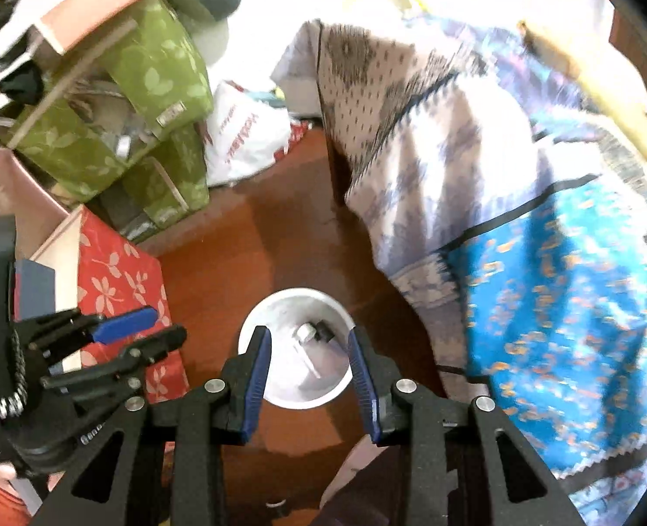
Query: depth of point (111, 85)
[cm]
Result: The photo places point (111, 85) at a depth of 28.3 centimeters.
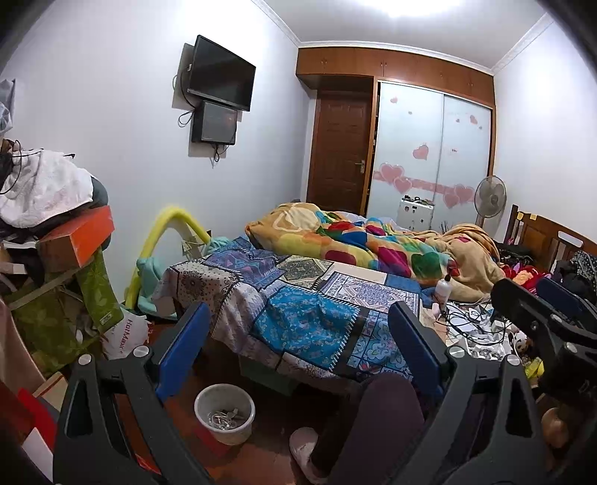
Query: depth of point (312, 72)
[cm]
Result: The photo places point (312, 72) at a depth of 229.3 centimeters.
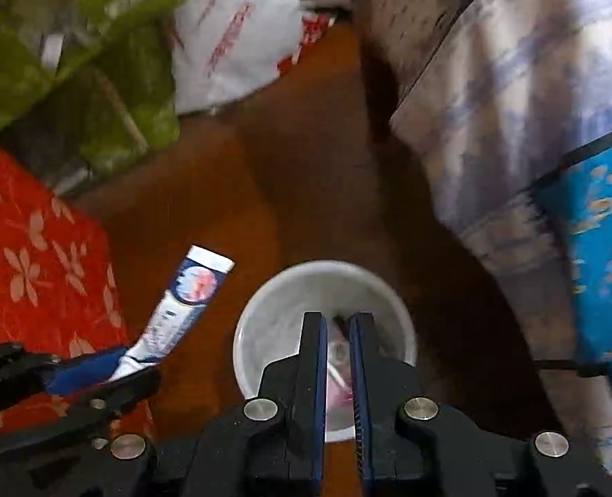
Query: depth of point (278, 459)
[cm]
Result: The photo places point (278, 459) at a depth of 7.1 centimeters.
